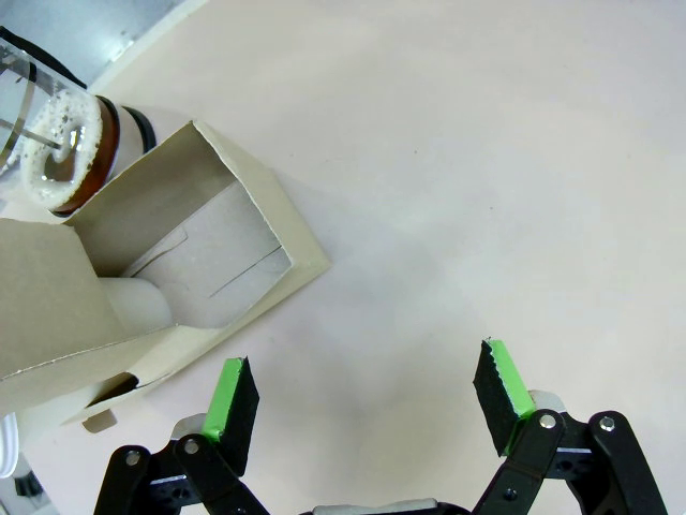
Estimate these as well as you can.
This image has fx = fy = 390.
From the lens, the surface at column 237, row 107 is about 25.7 centimeters away.
Of the press jug @ column 43, row 129 and the brown drink @ column 99, row 172, nearest the camera position is the press jug.
The surface at column 130, row 30 is at a depth of 28.0 centimeters.
Of the surface at column 502, row 234 and the surface at column 11, row 222, the camera is closer to the surface at column 11, row 222.
Seen from the camera, the surface at column 547, row 489 lies at a depth of 21.0 centimeters.
The distance between the lens and the surface at column 432, row 299 is 23.0 centimeters.
